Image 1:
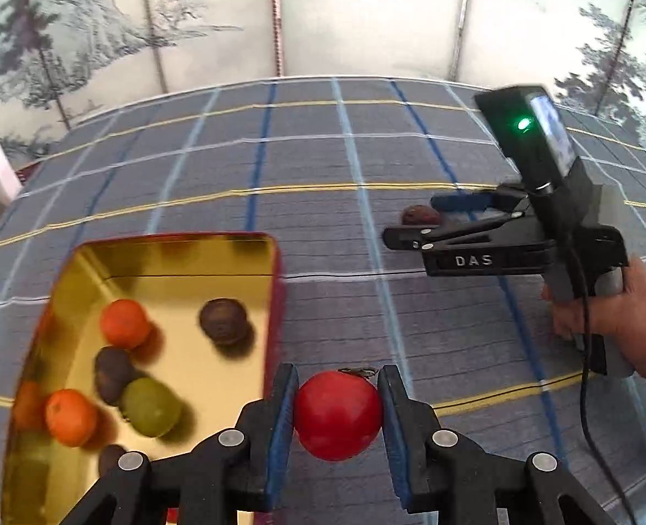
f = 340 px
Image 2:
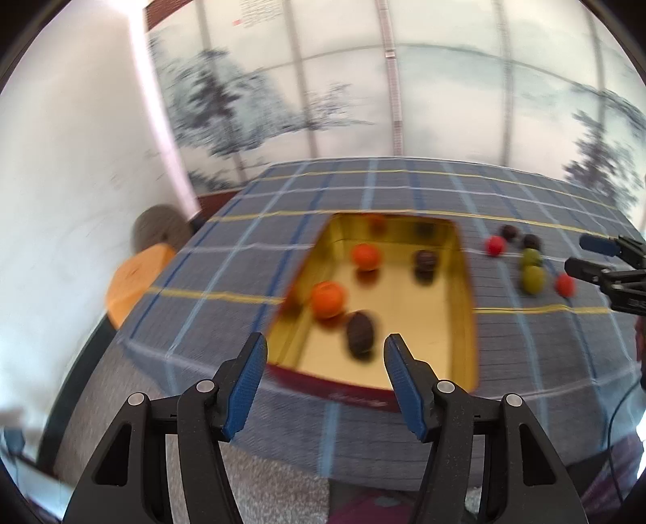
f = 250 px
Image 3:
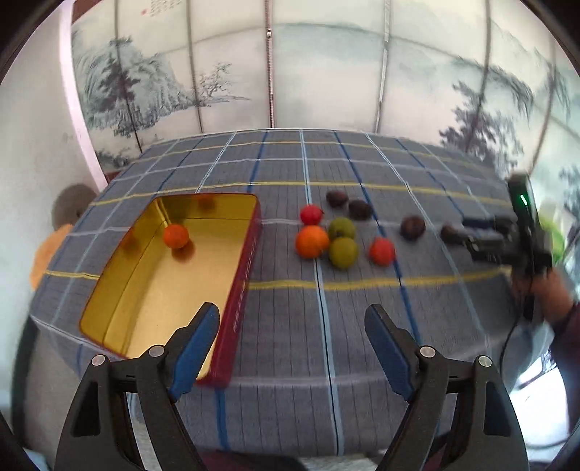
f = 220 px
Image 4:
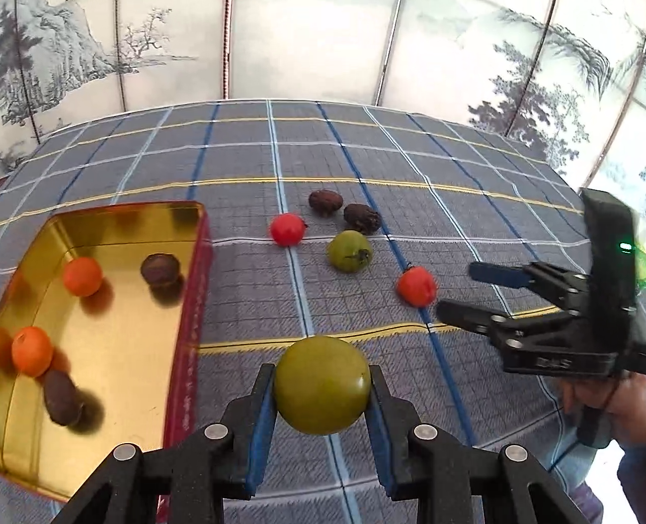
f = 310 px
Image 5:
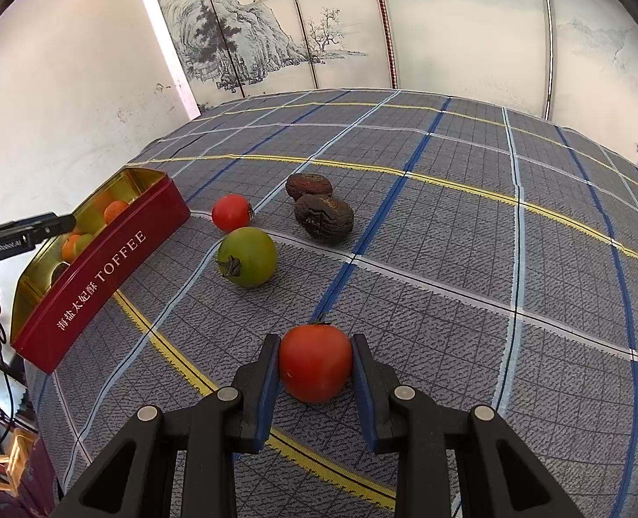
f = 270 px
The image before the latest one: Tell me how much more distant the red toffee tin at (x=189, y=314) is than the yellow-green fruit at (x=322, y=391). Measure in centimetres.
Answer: Approximately 8.9 centimeters.
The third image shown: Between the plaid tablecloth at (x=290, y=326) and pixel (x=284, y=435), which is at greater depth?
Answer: The plaid tablecloth at (x=290, y=326) is the more distant one.
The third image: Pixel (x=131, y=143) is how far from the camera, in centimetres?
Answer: Maybe 112.0 centimeters.
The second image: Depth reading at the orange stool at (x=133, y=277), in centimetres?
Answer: It's 69.3 centimeters away.
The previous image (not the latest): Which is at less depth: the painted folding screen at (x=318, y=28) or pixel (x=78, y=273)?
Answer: I'd say pixel (x=78, y=273).
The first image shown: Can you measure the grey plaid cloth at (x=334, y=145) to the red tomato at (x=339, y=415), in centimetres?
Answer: It comes to 34.3 centimeters.
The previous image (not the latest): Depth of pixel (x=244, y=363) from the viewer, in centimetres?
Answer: The depth is 20.3 centimeters.
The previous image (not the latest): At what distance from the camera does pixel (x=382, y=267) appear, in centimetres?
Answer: About 28.4 centimeters.
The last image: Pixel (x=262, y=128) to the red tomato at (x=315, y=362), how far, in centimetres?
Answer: They're about 40.0 centimeters apart.
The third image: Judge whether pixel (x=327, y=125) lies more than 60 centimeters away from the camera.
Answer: Yes
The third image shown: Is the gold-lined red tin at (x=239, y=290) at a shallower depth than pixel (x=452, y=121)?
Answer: Yes
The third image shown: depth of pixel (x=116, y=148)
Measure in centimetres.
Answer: The camera is 112.3 centimeters from pixel (x=116, y=148).
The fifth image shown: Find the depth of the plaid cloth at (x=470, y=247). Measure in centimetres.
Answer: Depth: 15.6 centimeters.
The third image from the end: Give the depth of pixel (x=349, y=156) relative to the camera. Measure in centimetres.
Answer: It's roughly 49.3 centimeters from the lens.
